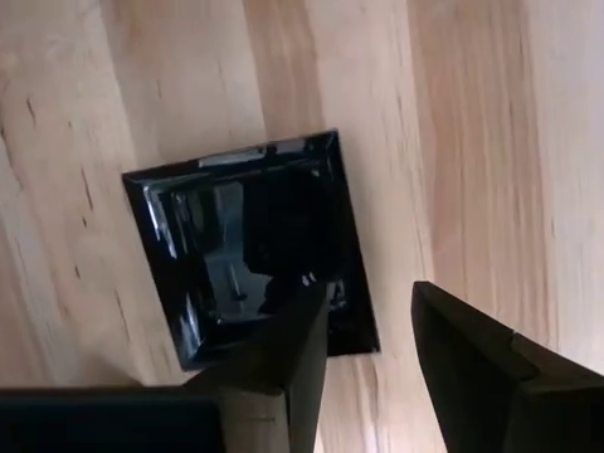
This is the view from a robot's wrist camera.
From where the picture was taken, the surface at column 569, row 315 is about 11.7 centimeters away.
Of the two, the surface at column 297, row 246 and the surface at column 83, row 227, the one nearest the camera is the surface at column 297, row 246.
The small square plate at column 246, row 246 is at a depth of 12.8 centimeters.
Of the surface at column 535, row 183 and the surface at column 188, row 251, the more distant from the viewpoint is the surface at column 188, row 251.
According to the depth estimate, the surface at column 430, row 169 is 11.6 centimeters from the camera.
